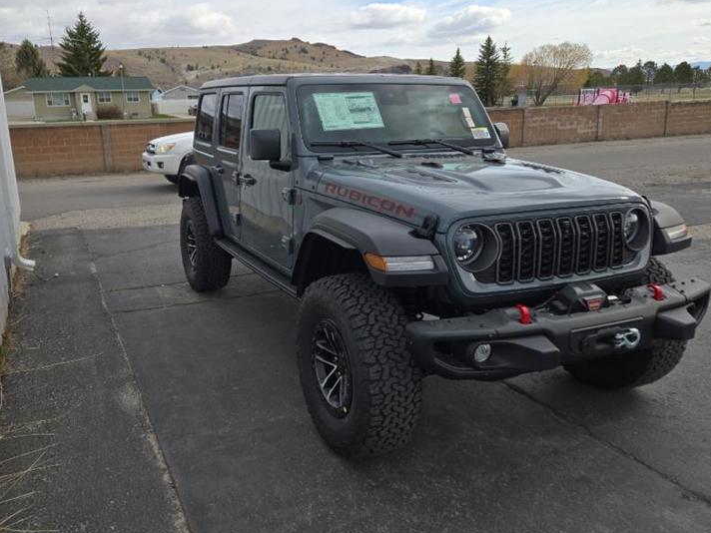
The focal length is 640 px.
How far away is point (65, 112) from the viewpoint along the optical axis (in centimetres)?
6552

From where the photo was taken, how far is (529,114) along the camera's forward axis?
74.4ft

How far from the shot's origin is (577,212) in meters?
3.29

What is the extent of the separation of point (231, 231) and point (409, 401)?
284cm

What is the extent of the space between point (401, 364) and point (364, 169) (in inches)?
52.6

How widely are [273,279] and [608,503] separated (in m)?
2.42

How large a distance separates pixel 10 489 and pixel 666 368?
3542 mm

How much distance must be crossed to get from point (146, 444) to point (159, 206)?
8313 millimetres

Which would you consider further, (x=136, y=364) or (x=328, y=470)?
(x=136, y=364)

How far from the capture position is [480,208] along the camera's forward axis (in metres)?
3.04

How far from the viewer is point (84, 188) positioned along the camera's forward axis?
1389 centimetres

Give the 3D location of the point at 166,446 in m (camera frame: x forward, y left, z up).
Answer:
(3.39, 1.00, -0.95)

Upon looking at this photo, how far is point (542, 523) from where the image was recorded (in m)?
2.88

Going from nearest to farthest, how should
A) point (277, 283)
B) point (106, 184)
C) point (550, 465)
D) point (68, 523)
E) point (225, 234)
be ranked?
point (68, 523) < point (550, 465) < point (277, 283) < point (225, 234) < point (106, 184)

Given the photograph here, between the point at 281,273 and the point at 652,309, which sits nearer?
the point at 652,309

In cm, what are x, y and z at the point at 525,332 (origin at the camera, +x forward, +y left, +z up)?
(287, -74, -29)

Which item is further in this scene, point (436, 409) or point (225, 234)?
point (225, 234)

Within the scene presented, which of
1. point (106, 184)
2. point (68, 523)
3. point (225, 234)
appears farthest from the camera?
point (106, 184)

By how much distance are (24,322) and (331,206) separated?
3104mm

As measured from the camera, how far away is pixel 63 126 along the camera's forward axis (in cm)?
1619

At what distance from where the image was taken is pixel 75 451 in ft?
10.9

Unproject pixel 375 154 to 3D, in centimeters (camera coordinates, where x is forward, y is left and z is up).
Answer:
(416, -13, 73)

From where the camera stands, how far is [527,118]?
22705 millimetres
